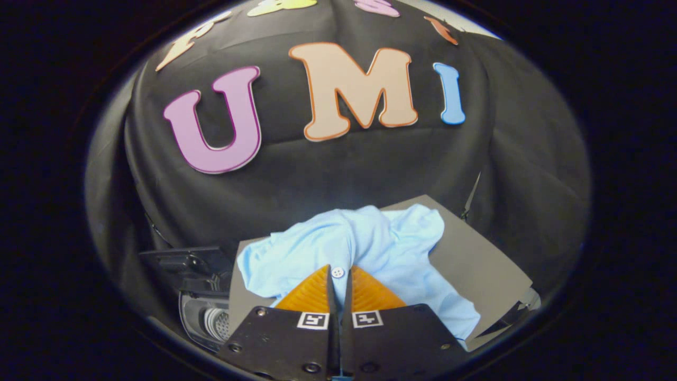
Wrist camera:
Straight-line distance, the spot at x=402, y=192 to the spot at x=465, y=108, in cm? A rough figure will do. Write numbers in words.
Forty-seven centimetres
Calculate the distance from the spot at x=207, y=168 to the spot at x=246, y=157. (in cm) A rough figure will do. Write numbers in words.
Thirteen centimetres
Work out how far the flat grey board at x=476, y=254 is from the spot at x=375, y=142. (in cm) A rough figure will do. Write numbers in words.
Thirty-eight centimetres
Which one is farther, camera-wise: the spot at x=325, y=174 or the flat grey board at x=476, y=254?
The spot at x=325, y=174
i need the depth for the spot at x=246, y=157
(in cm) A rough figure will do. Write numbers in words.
Thirty-eight centimetres
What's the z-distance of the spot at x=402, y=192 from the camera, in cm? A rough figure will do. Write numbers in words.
Fifty-seven centimetres
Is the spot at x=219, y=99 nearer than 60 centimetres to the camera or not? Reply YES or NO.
YES
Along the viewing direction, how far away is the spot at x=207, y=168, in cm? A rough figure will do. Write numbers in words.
Thirty-six centimetres
